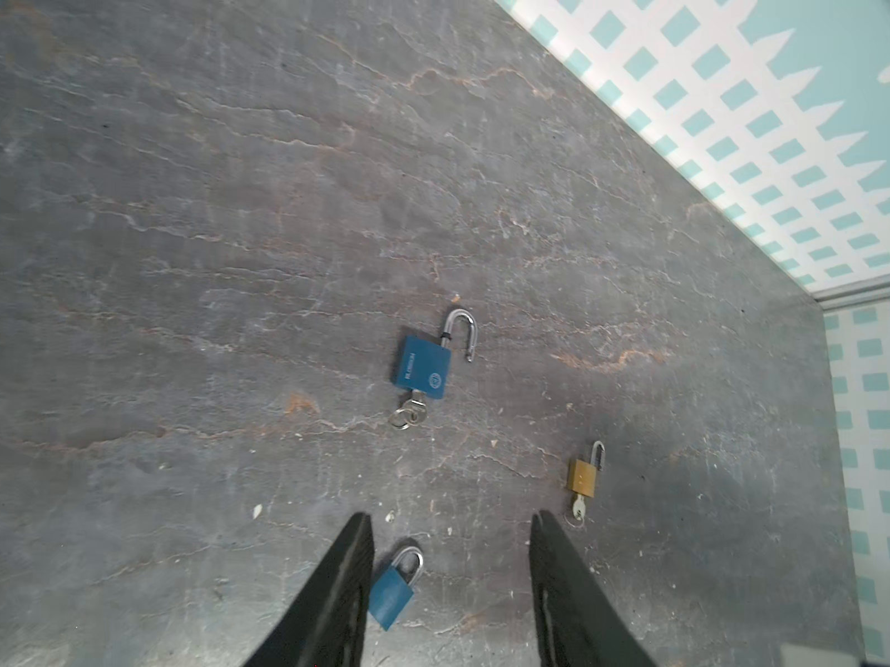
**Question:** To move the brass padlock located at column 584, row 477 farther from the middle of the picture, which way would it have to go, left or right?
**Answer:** Right.

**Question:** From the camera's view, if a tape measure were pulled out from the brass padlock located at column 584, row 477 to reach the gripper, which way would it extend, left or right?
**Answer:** Left.

